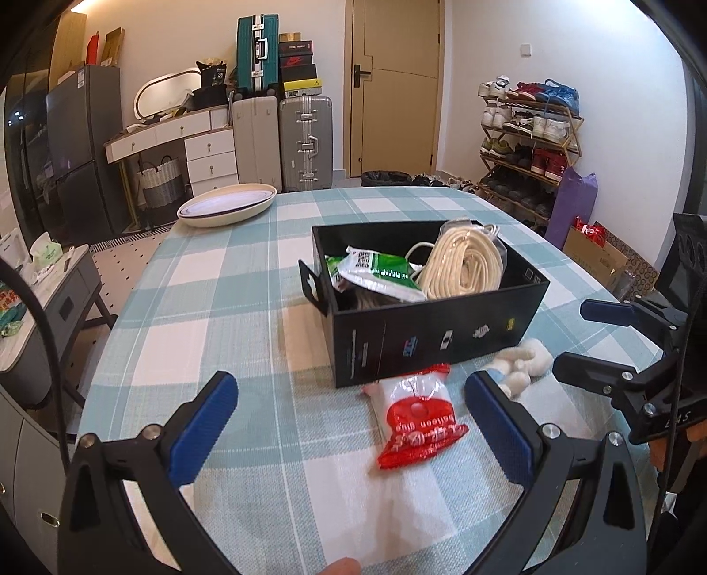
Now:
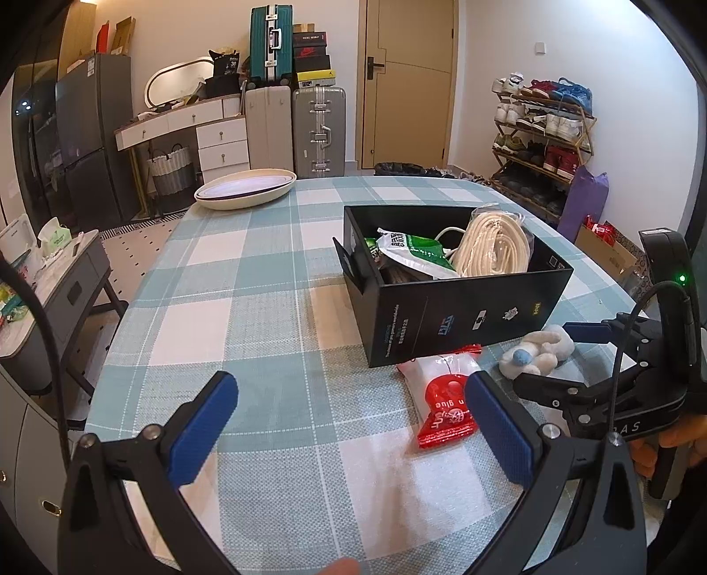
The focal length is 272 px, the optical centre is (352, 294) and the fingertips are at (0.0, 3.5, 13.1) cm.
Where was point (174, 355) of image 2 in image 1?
[154, 375]
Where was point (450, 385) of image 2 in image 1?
[412, 408]
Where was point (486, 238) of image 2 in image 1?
[454, 254]
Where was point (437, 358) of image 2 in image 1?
[401, 380]
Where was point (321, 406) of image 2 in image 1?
[288, 427]
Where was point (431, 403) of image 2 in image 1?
[393, 426]
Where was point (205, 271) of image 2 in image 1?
[184, 291]
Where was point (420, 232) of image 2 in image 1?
[390, 249]
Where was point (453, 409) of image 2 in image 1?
[413, 432]
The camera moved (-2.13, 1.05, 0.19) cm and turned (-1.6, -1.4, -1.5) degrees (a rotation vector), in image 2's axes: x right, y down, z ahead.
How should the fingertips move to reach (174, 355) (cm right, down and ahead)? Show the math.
In image 1: (154, 375)
Lens distortion: too large to triangulate
Depth ≈ 18.6 cm
Right of the camera ≈ -14.7 cm
Down from the camera ≈ 5.1 cm
From the fingertips = (right, down, depth) - fingertips = (-14.7, 5.1, 18.6) - (0.0, 3.5, 13.1) = (-14.7, 1.6, 5.5) cm
Between the fingers? no
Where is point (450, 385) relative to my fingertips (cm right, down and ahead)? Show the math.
In image 1: (412, 408)
Lens distortion: too large to triangulate
Depth ≈ 15.4 cm
Right of the camera ≈ 6.1 cm
Down from the camera ≈ 5.7 cm
From the fingertips = (right, down, depth) - fingertips = (6.1, 5.7, 15.4) - (0.0, 3.5, 13.1) = (6.1, 2.2, 2.3) cm
Between the fingers? no
